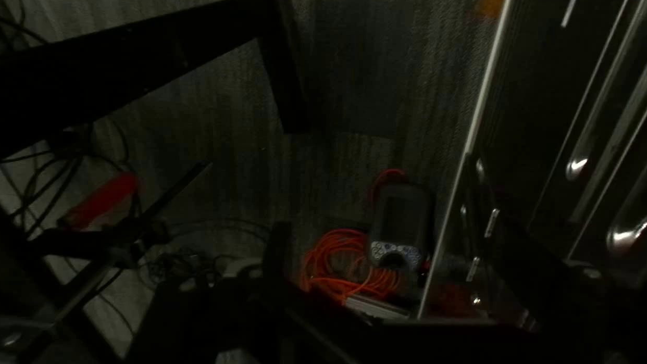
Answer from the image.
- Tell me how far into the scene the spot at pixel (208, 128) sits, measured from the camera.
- about 1.17 m
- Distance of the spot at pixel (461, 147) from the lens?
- about 1.03 m
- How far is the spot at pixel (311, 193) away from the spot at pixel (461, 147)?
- about 0.47 m
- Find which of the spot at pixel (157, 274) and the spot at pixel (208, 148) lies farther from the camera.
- the spot at pixel (157, 274)
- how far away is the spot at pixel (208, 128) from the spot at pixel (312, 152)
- about 0.33 m
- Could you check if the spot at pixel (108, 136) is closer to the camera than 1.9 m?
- yep
